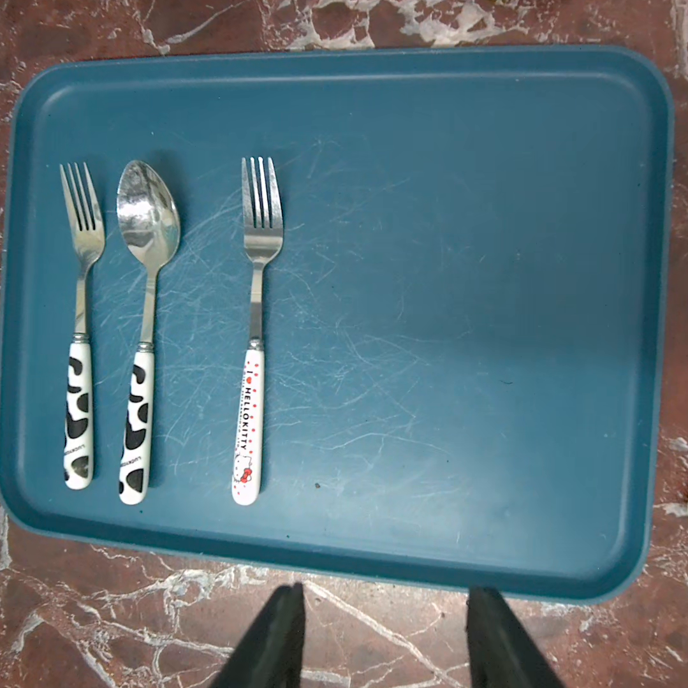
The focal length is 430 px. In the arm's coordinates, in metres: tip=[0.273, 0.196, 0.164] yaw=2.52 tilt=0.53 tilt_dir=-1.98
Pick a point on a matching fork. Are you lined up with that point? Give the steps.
Matching fork: pixel (84, 215)
Going straight down, the gripper lands at: (419, 479)
Offset right in the picture: about -0.205 m
Offset up in the picture: about 0.145 m
Picture right, in the arm's axes = (cos(yaw), sin(yaw)) = (cos(2.52), sin(2.52)) = (-0.813, 0.582)
Picture up, in the arm's axes = (-sin(yaw), cos(yaw)) = (-0.582, -0.813)
Move = offset right * picture right + offset up * picture up = -0.205 * (-0.813, 0.582) + 0.145 * (-0.582, -0.813) = (0.082, -0.237) m
Target = tip + move = (0.273, 0.196) + (0.082, -0.237) = (0.355, -0.041) m
Length of the move = sqrt(0.082^2 + (-0.237)^2) = 0.251 m
Lined up (within 0.02 m)? 0.251 >= 0.02, so no
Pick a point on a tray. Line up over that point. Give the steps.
Tray: pixel (467, 273)
Going straight down, the gripper lands at: (419, 479)
Offset right in the picture: about 0.026 m
Offset up in the picture: about 0.106 m
Picture right, in the arm's axes = (cos(yaw), sin(yaw)) = (cos(2.52), sin(2.52)) = (-0.813, 0.582)
Picture up, in the arm's axes = (-sin(yaw), cos(yaw)) = (-0.582, -0.813)
Move = offset right * picture right + offset up * picture up = 0.026 * (-0.813, 0.582) + 0.106 * (-0.582, -0.813) = (-0.083, -0.071) m
Target = tip + move = (0.273, 0.196) + (-0.083, -0.071) = (0.190, 0.125) m
Length of the move = sqrt((-0.083)^2 + (-0.071)^2) = 0.109 m
Already lined up (within 0.02 m)? 0.109 >= 0.02, so no
